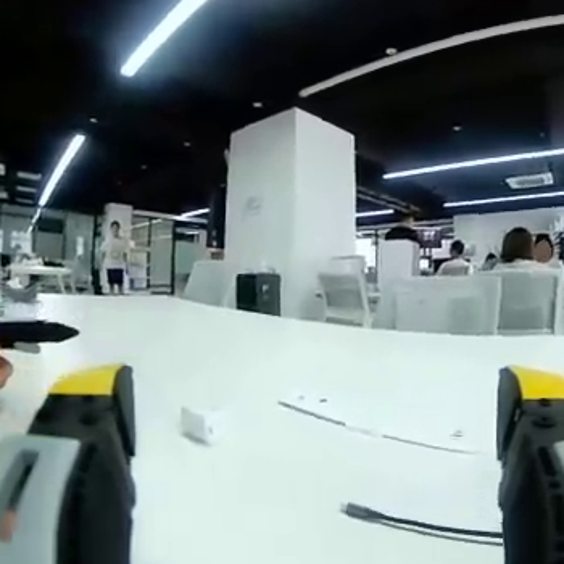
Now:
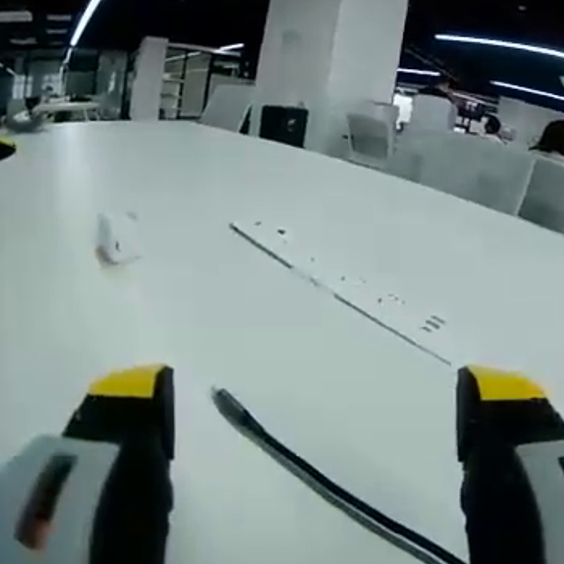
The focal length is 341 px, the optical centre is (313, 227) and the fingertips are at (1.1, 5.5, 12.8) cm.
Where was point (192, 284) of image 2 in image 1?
[280, 449]
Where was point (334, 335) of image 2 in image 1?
[396, 459]
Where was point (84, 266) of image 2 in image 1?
[181, 447]
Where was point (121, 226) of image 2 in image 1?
[209, 417]
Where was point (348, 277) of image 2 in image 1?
[386, 422]
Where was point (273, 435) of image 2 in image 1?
[390, 517]
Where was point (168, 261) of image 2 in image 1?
[250, 436]
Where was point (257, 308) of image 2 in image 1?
[337, 456]
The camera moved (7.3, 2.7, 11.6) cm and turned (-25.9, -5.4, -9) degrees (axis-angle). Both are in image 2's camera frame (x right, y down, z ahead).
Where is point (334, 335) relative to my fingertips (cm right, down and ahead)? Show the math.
Match in image 1: (396, 459)
Lens distortion: too large to triangulate
Depth: about 23.2 cm
Right of the camera: about 1.5 cm
Down from the camera: about 7.7 cm
From the fingertips = (right, down, depth) - fingertips = (1.5, 7.7, 23.2) - (1.1, 5.5, 12.8) = (0.4, 2.2, 10.4) cm
Between the fingers? no
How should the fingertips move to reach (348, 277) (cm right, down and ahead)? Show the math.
Match in image 1: (386, 422)
Lens distortion: too large to triangulate
Depth: about 31.7 cm
Right of the camera: about 3.3 cm
Down from the camera: about 4.8 cm
From the fingertips = (right, down, depth) - fingertips = (3.3, 4.8, 31.7) - (1.1, 5.5, 12.8) = (2.2, -0.7, 18.9) cm
Between the fingers? no
